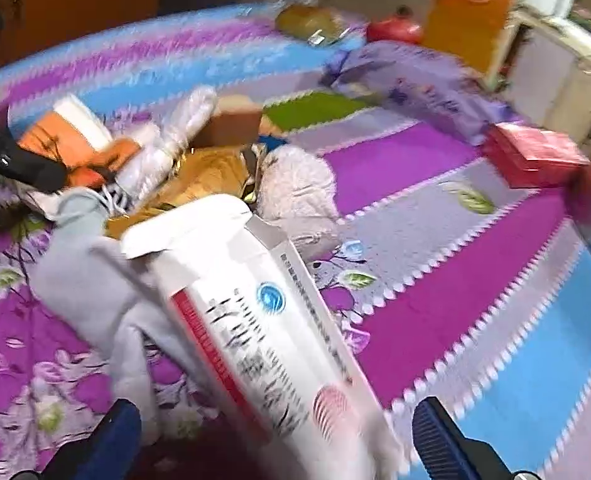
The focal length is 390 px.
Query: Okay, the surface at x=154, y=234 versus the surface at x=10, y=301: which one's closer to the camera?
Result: surface at x=154, y=234
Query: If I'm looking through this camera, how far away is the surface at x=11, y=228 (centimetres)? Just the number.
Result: 22.7
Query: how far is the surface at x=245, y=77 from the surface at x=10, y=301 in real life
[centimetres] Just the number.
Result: 33.2
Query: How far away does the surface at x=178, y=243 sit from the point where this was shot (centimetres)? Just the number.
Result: 14.5
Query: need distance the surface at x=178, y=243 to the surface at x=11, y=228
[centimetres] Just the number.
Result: 18.0
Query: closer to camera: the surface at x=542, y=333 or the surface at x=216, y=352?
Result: surface at x=216, y=352
